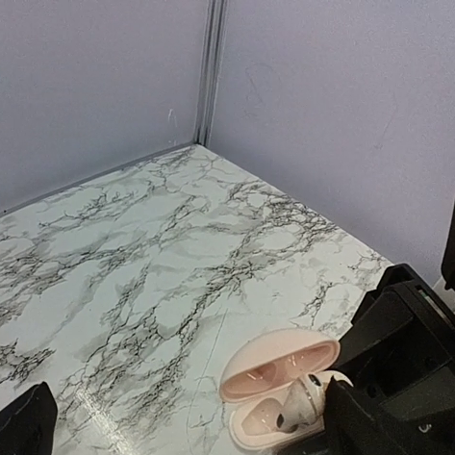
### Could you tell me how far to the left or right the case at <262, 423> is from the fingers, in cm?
right: 2.6 cm

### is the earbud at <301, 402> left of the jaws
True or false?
false

